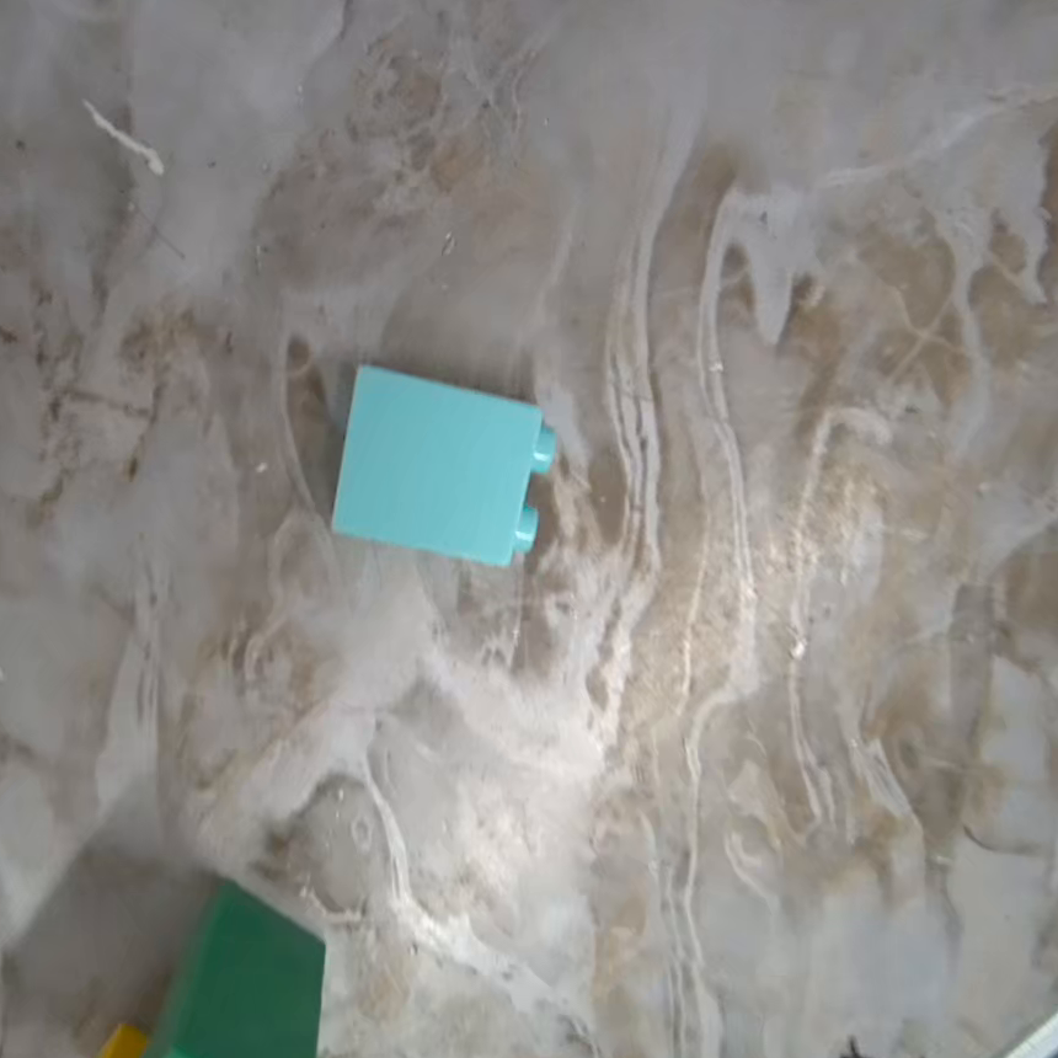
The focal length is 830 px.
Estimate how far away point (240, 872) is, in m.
0.208
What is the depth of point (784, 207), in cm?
17.5
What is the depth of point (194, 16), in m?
0.161
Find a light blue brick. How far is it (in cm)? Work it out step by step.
Location: (444, 448)
Edge pixels: (344, 447), (527, 487)
Span in the image = √((527 − 344)² + (487 − 447)²) = 187 px
True span ≈ 3.8 cm
Depth = focal length × true span / span in the image = 830 × 3.8 / 187 = 16.9 cm
